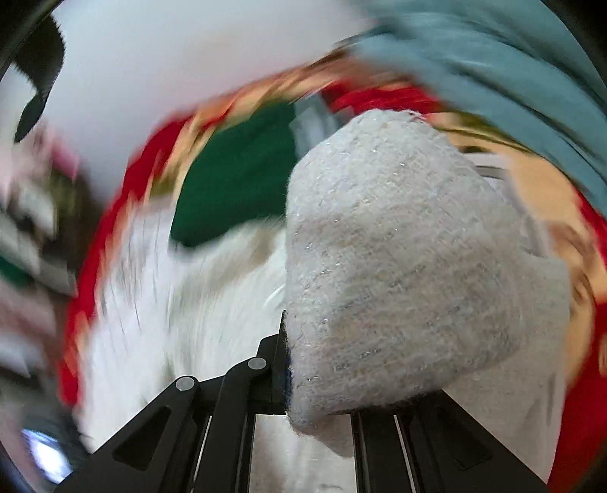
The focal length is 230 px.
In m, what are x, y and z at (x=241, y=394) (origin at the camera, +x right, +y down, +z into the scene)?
(-0.019, 0.041, 0.061)

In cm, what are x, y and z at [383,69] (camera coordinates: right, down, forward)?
(20.7, -49.4, 43.6)

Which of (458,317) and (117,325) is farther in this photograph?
(117,325)

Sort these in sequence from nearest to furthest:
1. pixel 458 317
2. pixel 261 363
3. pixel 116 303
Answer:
pixel 458 317 < pixel 261 363 < pixel 116 303

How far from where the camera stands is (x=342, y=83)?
487 mm

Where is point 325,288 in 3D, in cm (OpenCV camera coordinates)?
(0.6, 0.9, 7.0)

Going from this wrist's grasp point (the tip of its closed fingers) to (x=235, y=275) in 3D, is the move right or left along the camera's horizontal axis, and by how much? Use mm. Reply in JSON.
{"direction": "left", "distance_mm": 79}

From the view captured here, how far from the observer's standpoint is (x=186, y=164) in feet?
1.561

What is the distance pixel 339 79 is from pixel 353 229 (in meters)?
0.651

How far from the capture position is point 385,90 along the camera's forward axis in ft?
1.384

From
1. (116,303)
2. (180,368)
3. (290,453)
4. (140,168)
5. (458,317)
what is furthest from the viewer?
(140,168)

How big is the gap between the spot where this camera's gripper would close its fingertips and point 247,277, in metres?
0.141

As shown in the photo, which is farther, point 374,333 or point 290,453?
point 290,453

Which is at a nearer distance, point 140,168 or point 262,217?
point 262,217

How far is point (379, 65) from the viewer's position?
431 millimetres

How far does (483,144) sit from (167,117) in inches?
48.38

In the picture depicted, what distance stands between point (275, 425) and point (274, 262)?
0.169 metres

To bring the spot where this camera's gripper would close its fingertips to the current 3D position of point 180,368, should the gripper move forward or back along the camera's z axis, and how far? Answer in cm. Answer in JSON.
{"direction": "forward", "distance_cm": 9.1}

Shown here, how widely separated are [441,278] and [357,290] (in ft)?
0.080

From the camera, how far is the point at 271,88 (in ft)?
2.012

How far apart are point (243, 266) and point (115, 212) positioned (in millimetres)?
556

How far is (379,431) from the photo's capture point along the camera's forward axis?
0.048m

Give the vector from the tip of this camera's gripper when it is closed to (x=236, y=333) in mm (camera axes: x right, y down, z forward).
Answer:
(-71, 41, 98)

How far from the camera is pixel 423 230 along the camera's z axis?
0.061 metres

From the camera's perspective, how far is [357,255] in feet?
0.221

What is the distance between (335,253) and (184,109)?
117.3cm

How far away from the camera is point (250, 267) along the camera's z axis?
259mm
